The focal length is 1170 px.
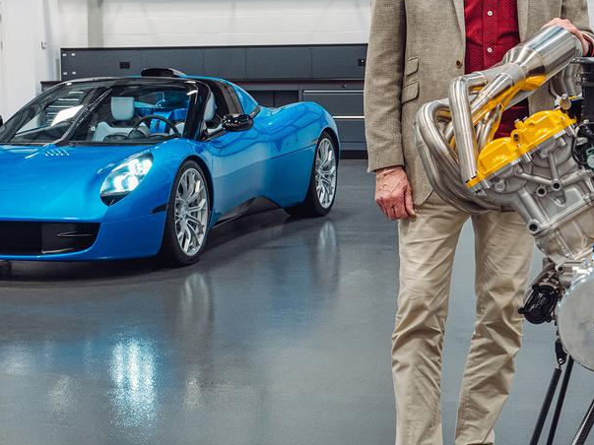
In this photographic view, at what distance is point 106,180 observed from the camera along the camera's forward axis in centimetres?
591

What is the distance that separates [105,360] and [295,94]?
1027 centimetres

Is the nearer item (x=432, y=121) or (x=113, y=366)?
(x=432, y=121)

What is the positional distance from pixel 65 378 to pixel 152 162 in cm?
215

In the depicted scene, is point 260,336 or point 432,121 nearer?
point 432,121

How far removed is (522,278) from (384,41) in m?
0.65

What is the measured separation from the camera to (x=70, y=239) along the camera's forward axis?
5864mm

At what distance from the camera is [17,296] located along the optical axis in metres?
5.52

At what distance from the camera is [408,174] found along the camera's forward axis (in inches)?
108

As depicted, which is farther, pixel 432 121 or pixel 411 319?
pixel 411 319

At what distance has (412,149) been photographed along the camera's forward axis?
2727 millimetres

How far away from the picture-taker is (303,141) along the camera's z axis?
8.03m

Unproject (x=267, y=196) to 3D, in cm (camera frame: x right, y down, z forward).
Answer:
(-19, -17, 765)

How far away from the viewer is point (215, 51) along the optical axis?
15.2m

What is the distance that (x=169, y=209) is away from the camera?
6.06m

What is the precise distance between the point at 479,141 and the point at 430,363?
2.61ft

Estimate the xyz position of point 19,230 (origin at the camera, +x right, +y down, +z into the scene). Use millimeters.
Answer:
(-1400, 42, 5855)

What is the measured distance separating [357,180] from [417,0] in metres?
8.95

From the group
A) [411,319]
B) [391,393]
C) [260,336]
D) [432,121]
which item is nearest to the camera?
[432,121]

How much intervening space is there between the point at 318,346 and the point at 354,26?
1131 cm

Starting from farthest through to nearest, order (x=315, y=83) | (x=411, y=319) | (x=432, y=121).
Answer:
(x=315, y=83) → (x=411, y=319) → (x=432, y=121)

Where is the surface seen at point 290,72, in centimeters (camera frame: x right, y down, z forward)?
(-9, -192, 1481)

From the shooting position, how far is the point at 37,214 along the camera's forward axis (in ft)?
18.9
